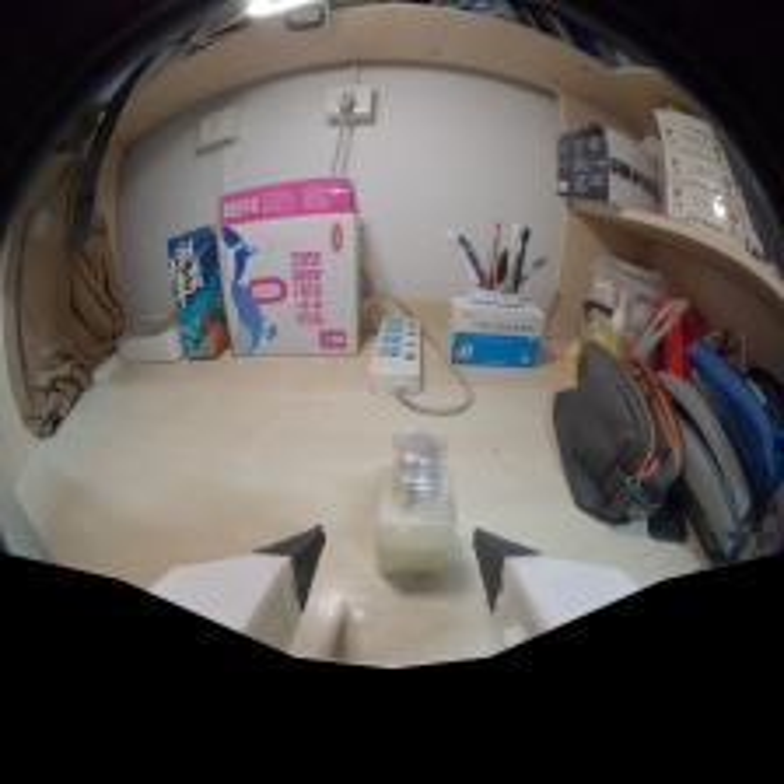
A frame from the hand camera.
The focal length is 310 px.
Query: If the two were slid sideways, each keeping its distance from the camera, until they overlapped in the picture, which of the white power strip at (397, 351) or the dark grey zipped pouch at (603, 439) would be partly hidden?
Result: The white power strip
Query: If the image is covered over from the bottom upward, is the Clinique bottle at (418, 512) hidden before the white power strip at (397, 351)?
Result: Yes
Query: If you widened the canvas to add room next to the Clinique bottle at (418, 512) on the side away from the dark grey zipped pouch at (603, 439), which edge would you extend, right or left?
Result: Left
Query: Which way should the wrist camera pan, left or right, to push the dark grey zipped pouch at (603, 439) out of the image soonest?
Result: Left
